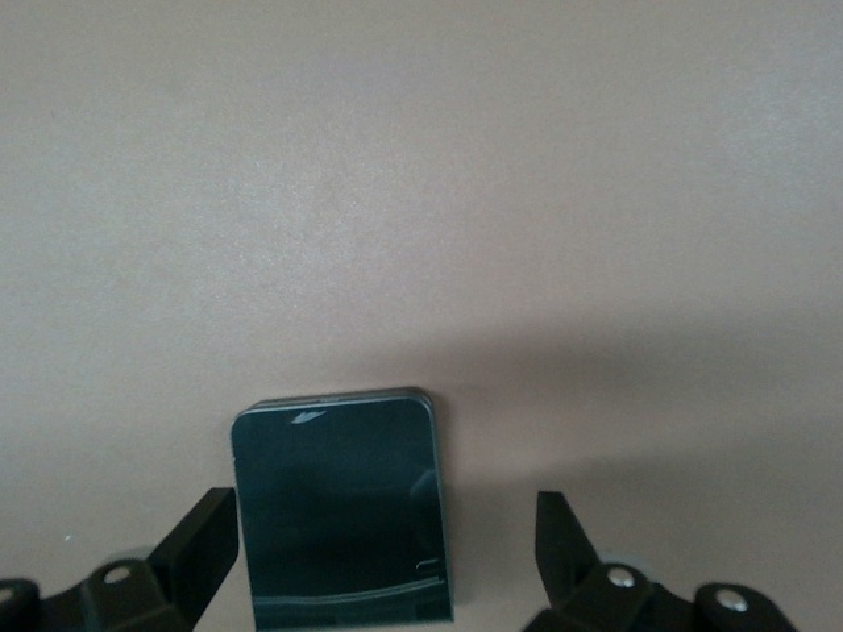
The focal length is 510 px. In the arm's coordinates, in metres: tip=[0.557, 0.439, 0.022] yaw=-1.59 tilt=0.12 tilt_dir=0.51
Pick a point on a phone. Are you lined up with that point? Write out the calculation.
Phone: pixel (337, 470)
Spot straight below the gripper: (396, 488)
Offset right in the image ≈ -0.020 m
Offset up in the image ≈ 0.006 m
Image right, in the arm's axes = (cos(yaw), sin(yaw)) = (cos(-1.59), sin(-1.59)) = (-0.019, -1.000)
Image up, in the arm's axes = (-sin(yaw), cos(yaw)) = (1.000, -0.019)
Move = offset right × image right + offset up × image up = -0.020 × (-0.019, -1.000) + 0.006 × (1.000, -0.019) = (0.006, 0.020) m
New position = tip + move = (0.557, 0.439) + (0.006, 0.020) = (0.563, 0.459) m
Distance to move = √(0.006² + 0.020²) = 0.021 m
Lined up (within 0.02 m)? 0.021 ≥ 0.02, so no
